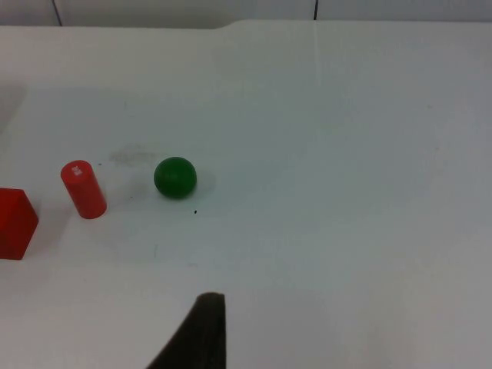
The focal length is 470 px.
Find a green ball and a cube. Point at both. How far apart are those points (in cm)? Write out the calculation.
Green ball: at (175, 177), depth: about 47.4 cm
Cube: at (15, 223), depth: about 43.2 cm
Difference across the image: about 14.6 cm
Depth difference = 47.4 - 43.2 = 4.2 cm
Total distance = sqrt(difference across the image^2 + depth difference^2) = sqrt(14.6^2 + 4.2^2) = 15.2 cm
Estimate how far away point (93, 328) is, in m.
0.40
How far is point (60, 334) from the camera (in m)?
0.40
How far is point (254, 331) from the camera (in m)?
0.40
